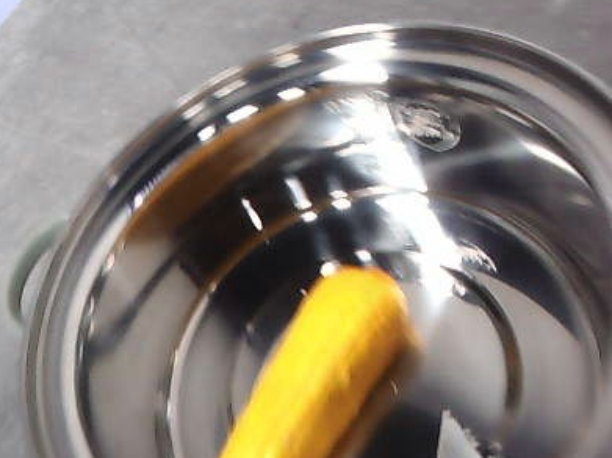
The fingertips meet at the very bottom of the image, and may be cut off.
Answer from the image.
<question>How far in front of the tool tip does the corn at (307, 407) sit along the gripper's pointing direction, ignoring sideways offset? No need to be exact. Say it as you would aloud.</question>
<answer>thirteen centimetres</answer>
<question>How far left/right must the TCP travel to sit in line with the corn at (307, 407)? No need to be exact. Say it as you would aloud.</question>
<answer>four centimetres right</answer>
